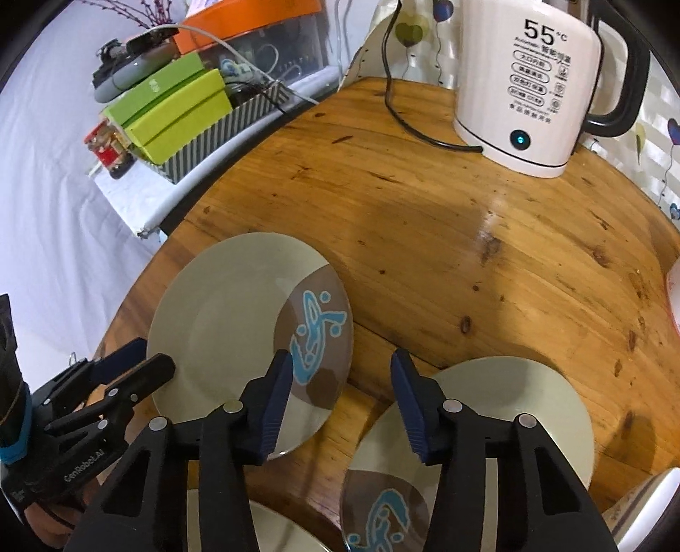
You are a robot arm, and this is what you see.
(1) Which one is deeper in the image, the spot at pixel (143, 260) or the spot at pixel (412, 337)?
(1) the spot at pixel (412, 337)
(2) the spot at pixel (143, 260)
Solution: (2) the spot at pixel (143, 260)
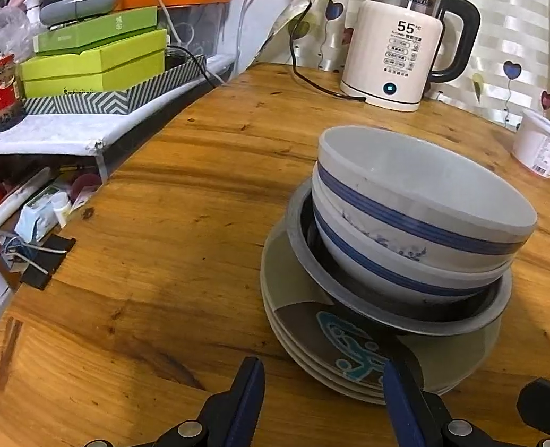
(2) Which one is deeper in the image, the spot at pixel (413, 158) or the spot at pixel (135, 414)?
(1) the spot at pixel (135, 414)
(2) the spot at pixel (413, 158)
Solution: (2) the spot at pixel (413, 158)
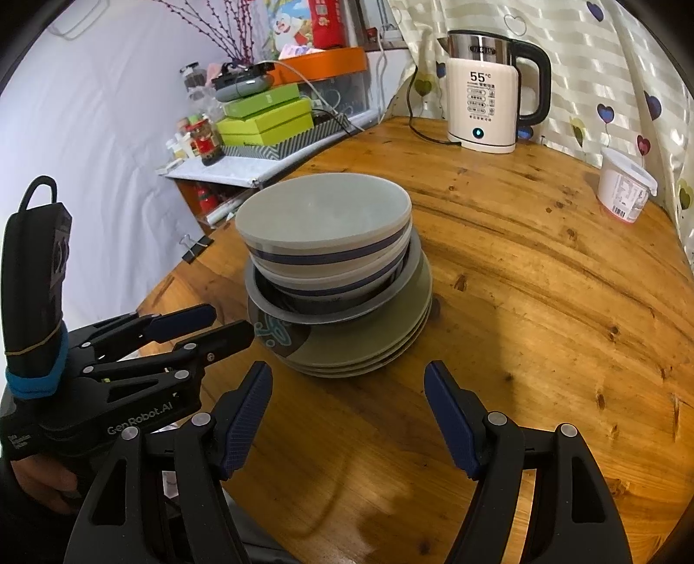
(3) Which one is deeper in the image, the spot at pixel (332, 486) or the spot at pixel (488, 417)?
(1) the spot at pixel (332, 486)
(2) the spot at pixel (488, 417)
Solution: (1) the spot at pixel (332, 486)
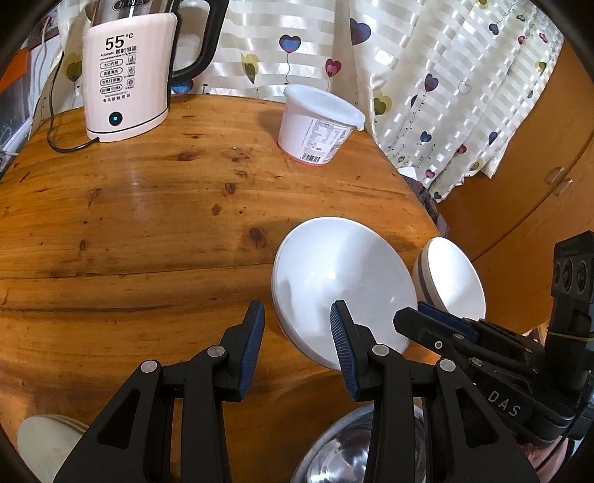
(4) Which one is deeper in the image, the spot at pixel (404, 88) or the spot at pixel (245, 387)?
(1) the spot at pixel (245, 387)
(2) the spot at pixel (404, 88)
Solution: (2) the spot at pixel (404, 88)
